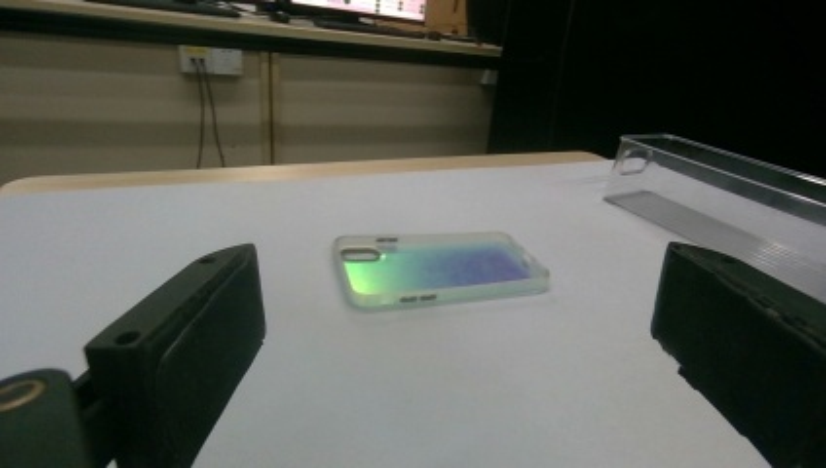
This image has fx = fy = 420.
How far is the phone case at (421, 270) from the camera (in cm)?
31.6
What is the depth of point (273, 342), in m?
0.227
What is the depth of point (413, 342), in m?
0.240
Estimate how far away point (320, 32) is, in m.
1.041
